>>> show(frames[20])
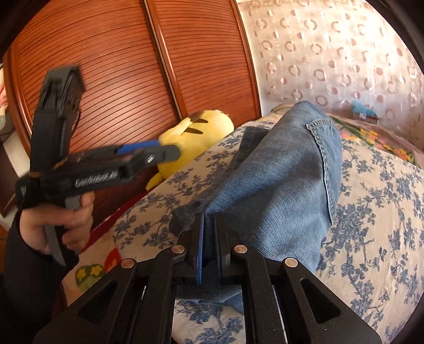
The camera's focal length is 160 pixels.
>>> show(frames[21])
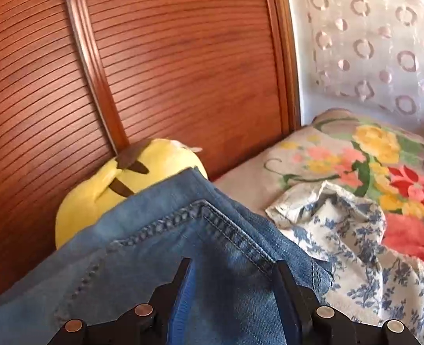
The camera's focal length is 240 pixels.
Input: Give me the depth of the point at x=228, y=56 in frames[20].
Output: 838 mm
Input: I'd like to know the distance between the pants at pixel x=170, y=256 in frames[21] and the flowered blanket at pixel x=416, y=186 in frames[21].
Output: 782 mm
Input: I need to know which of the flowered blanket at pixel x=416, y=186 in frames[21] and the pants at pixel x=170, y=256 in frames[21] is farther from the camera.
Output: the flowered blanket
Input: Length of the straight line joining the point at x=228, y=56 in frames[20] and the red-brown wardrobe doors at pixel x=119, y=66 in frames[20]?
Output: 675 mm
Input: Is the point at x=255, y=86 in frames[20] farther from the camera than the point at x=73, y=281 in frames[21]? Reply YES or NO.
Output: YES
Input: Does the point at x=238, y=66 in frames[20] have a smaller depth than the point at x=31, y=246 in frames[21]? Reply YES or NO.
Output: NO
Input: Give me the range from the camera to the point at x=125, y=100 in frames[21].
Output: 574 mm
